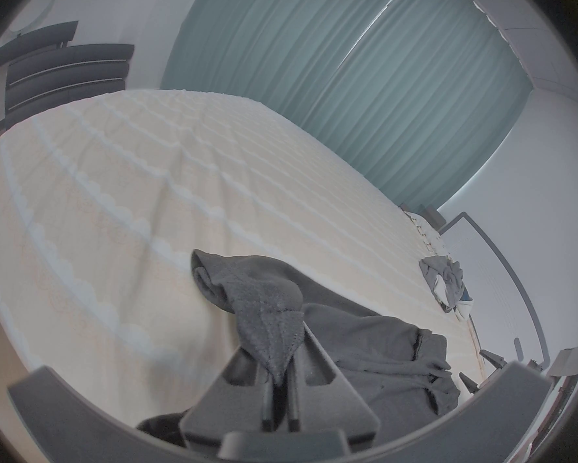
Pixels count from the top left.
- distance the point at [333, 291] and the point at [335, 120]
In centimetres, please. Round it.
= 152
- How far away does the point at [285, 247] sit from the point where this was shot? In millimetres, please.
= 228
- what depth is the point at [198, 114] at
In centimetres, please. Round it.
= 36
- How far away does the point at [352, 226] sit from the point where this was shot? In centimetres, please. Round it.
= 41
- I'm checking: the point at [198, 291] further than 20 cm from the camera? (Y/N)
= N
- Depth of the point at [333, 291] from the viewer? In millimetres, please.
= 228
